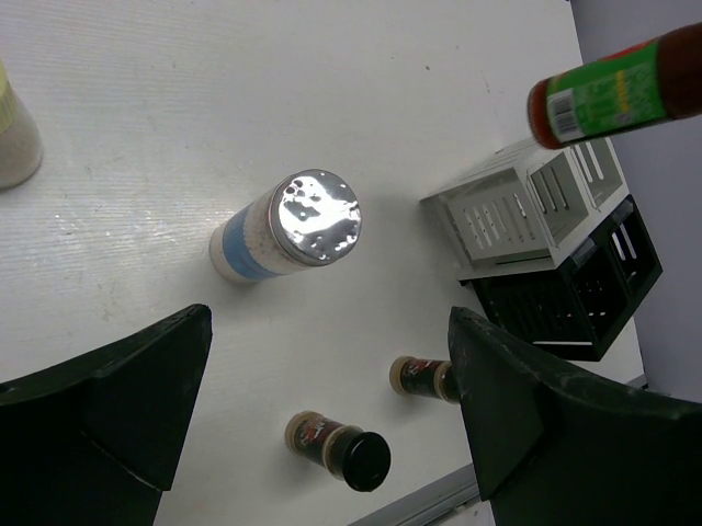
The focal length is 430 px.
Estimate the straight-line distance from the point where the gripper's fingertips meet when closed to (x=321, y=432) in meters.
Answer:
0.23

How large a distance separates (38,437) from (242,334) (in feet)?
1.02

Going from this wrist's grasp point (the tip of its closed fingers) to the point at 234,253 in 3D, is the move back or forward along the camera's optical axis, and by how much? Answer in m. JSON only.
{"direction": "forward", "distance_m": 0.167}

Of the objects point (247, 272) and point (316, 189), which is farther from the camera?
point (247, 272)

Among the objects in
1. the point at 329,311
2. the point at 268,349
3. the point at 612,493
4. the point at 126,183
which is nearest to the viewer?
the point at 612,493

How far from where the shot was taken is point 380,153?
1.577ft

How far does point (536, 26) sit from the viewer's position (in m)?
0.68

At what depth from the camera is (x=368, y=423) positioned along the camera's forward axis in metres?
0.43

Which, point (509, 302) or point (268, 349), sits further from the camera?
point (509, 302)

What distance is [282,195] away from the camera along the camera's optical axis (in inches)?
9.75

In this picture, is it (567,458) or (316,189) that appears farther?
(316,189)

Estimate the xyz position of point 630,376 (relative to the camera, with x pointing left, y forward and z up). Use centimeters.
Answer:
(-47.1, 69.9, -17.9)

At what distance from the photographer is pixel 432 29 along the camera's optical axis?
0.55 meters

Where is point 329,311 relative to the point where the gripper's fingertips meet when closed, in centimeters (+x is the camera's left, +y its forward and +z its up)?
(0.8, 27.4, -2.7)

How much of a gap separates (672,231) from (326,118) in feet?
2.11

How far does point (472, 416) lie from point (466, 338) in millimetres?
22

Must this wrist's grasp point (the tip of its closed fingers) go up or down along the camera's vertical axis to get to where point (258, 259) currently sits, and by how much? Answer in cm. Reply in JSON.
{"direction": "up", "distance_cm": 2.2}

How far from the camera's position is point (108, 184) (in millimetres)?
335

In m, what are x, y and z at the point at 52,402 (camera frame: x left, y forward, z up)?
(0.048, 0.071, -0.023)

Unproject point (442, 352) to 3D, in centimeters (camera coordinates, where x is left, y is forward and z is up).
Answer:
(-11.4, 49.2, -9.7)

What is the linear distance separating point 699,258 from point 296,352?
2.286 feet

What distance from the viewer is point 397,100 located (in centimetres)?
50.5

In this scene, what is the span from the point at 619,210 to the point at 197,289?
1.509 feet

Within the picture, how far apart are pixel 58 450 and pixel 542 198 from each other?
19.93 inches

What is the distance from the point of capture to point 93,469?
0.08 m

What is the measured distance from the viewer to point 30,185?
308mm

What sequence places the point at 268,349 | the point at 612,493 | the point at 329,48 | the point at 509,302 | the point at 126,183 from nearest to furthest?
the point at 612,493, the point at 126,183, the point at 268,349, the point at 329,48, the point at 509,302
